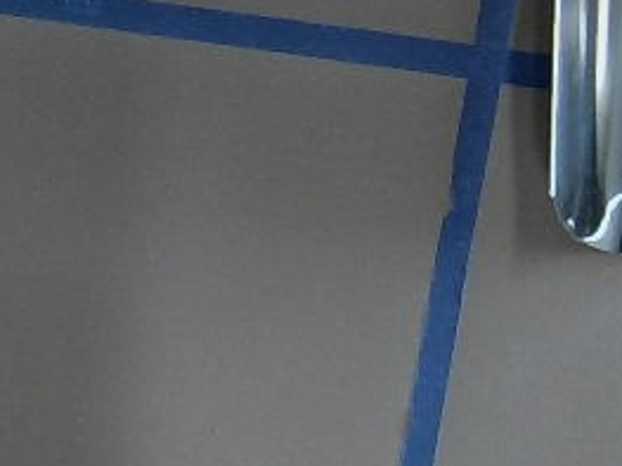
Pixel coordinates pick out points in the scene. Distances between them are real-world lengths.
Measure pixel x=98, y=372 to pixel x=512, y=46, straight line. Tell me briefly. The distance separating pixel x=98, y=372 and pixel x=512, y=46 is roughly 15.8 cm.
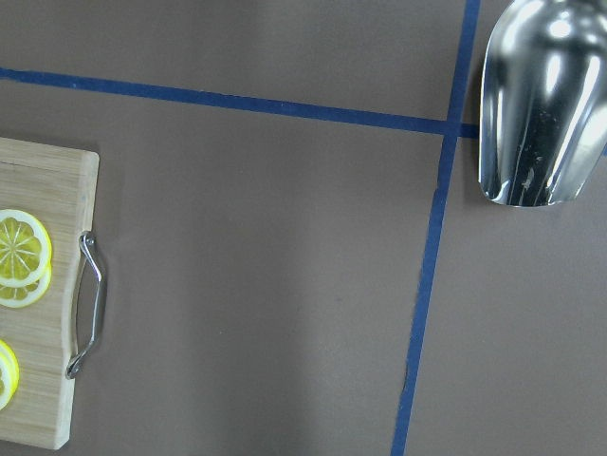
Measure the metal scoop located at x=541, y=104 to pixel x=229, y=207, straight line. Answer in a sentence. The distance separating the metal scoop located at x=541, y=104 and pixel x=229, y=207 is roughly 23.0 cm.
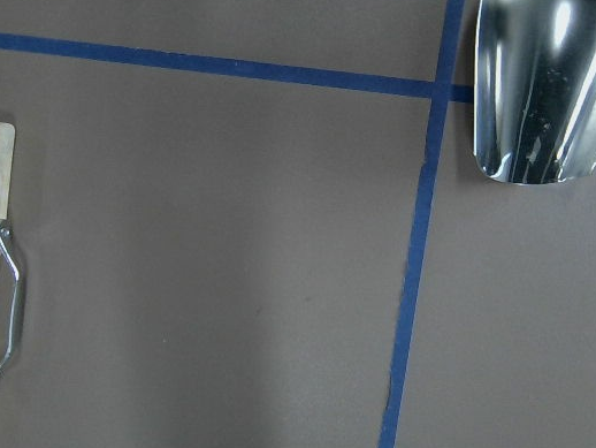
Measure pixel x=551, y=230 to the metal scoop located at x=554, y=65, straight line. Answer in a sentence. The distance separating pixel x=551, y=230 and the metal scoop located at x=554, y=65 is roughly 9.9 cm.
